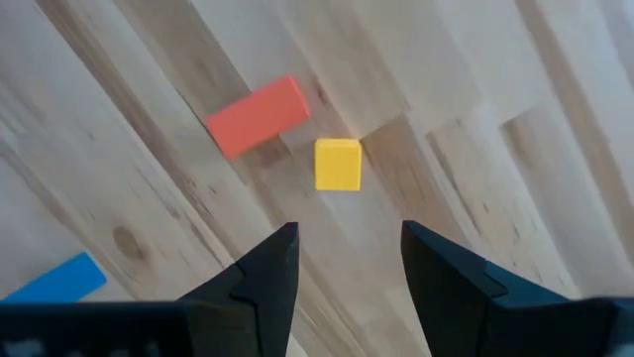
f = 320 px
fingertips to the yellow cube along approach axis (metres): 0.10
